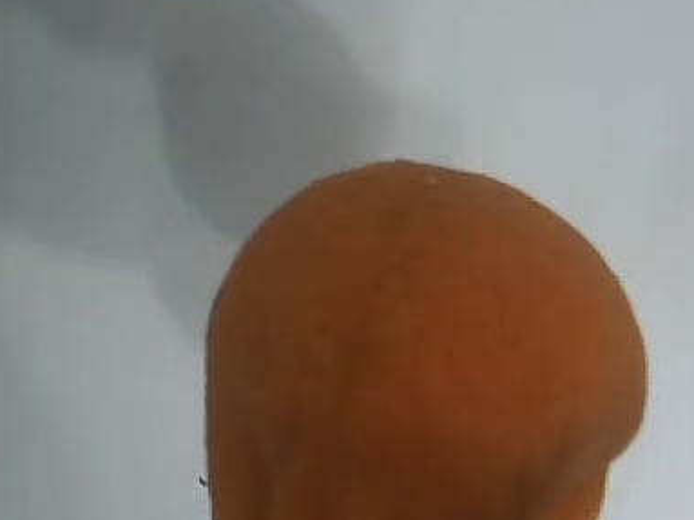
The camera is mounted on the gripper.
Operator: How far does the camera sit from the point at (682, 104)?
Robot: 0.242 metres
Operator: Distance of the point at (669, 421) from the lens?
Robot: 0.250 metres
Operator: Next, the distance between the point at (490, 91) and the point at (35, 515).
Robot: 0.179 metres
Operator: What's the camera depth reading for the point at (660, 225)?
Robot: 0.245 metres
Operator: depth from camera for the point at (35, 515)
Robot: 0.275 metres
